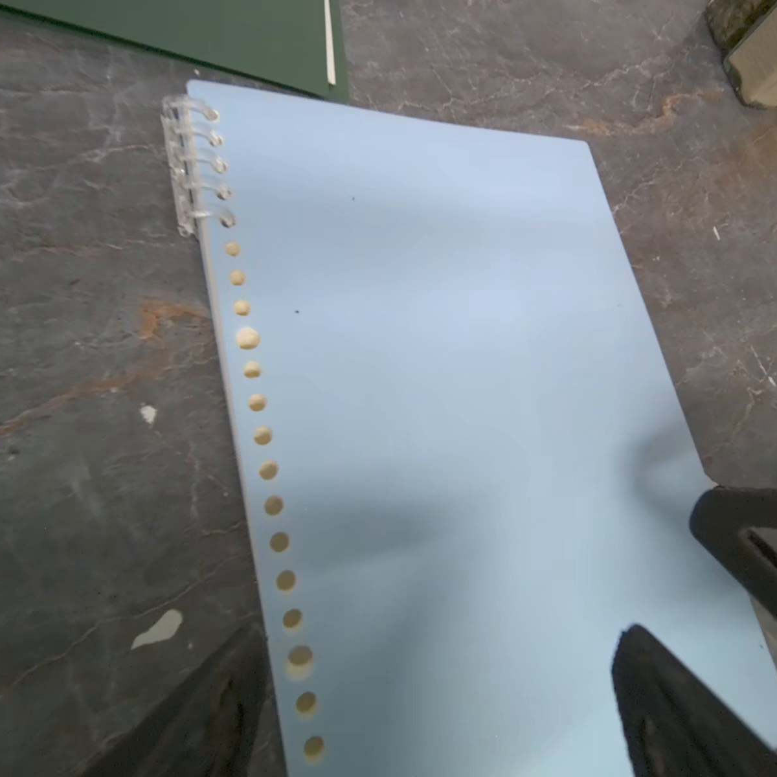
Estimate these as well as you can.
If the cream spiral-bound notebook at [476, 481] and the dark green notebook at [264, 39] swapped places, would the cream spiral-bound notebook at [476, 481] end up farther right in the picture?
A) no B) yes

A)

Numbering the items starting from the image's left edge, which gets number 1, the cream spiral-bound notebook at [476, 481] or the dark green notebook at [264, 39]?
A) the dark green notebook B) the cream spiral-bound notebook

A)

